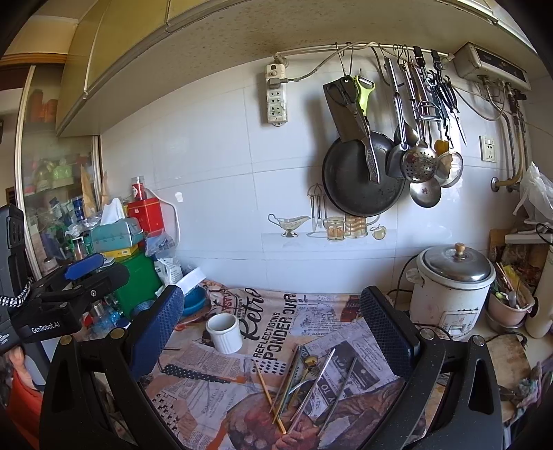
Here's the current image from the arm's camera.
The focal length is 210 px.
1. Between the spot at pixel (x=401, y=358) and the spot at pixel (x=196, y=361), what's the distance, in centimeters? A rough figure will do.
Approximately 59 cm.
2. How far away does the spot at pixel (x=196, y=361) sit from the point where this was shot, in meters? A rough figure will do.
Approximately 0.49 m.
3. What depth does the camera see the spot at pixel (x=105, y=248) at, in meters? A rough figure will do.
Approximately 0.63 m.
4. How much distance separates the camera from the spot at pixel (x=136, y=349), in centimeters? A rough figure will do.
Approximately 6 cm.
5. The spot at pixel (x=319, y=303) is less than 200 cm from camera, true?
Yes.
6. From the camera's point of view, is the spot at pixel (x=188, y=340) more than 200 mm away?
Yes.
